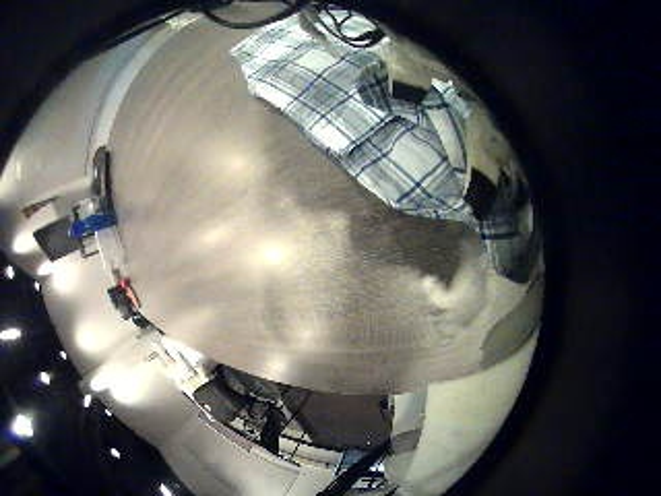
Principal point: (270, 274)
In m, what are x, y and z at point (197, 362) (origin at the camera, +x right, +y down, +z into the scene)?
(-0.651, 0.797, 1.209)

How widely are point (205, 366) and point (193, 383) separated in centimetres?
92.3

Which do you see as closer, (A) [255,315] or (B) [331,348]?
(B) [331,348]

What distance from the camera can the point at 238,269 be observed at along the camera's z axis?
196mm

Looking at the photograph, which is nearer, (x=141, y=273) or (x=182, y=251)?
(x=182, y=251)

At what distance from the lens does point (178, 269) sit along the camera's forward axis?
284 millimetres

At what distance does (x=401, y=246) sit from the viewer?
0.322ft

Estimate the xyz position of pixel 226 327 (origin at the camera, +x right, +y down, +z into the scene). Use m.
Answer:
(-0.079, 0.097, 0.271)

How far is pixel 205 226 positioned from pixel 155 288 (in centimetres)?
36.3

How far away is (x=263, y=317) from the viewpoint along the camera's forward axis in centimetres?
20.8

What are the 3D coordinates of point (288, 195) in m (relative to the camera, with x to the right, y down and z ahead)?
(0.017, -0.072, 0.130)

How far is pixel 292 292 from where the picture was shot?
16.8 cm

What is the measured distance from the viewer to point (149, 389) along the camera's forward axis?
2599 mm

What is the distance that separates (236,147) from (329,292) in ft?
0.588

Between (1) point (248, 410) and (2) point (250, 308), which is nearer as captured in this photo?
(2) point (250, 308)

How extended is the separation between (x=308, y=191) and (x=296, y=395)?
2267mm

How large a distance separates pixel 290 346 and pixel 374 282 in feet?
0.464

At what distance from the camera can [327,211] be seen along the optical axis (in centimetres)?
11.9

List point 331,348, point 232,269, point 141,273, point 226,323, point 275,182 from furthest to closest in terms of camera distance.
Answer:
1. point 141,273
2. point 226,323
3. point 232,269
4. point 331,348
5. point 275,182

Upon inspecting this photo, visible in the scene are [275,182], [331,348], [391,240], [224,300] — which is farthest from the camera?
[224,300]

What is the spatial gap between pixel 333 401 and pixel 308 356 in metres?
1.925

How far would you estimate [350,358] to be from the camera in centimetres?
16.2

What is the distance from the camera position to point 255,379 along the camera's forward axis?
3.460 feet
